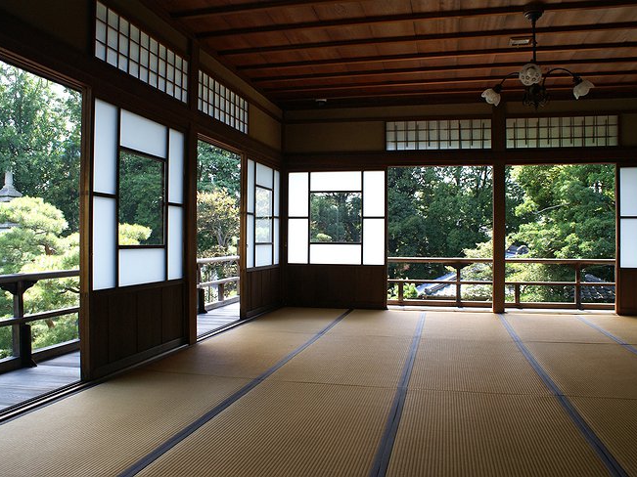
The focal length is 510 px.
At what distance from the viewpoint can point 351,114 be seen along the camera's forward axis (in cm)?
783

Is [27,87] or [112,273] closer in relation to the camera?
[112,273]

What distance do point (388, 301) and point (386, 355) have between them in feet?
12.7

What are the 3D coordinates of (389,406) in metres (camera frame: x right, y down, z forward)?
(0.45, 1.05, 3.22)

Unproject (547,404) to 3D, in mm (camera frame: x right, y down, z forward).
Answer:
(1445, 1047, 3245)

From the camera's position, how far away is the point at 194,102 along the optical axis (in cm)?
516

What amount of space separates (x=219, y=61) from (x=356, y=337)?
345cm

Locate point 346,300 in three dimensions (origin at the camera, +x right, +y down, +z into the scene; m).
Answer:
(0.43, 0.95, 7.81)

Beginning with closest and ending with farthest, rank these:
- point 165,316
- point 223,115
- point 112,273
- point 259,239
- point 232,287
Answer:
point 112,273
point 165,316
point 223,115
point 259,239
point 232,287

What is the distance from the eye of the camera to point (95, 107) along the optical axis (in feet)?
12.2

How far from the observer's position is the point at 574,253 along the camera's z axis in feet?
39.3

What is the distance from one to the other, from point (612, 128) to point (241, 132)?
5.20 metres

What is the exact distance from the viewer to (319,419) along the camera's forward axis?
297 centimetres

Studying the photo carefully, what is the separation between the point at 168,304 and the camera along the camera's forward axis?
4.77m

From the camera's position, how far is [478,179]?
1503cm

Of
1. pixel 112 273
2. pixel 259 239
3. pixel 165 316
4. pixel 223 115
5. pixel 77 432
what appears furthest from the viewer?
pixel 259 239

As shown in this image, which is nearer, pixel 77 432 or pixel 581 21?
pixel 77 432

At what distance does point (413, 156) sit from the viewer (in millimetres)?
7636

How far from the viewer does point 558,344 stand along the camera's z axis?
16.8ft

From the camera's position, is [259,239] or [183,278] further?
[259,239]

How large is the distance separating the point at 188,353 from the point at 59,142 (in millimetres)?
7440

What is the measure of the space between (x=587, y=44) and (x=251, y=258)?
4.60 metres

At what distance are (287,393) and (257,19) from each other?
3405 mm
